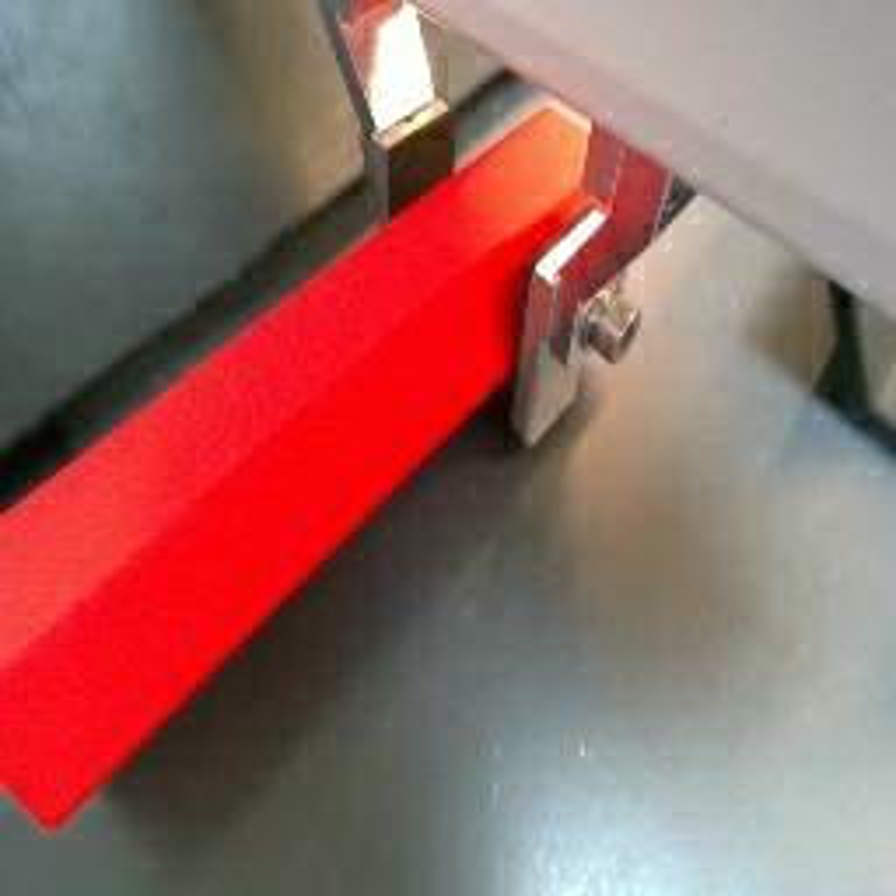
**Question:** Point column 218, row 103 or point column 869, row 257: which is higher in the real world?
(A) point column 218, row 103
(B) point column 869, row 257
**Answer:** B

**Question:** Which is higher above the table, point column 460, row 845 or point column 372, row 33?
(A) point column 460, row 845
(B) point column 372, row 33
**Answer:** B

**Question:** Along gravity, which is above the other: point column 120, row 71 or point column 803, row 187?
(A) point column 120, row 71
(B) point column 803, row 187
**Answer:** B

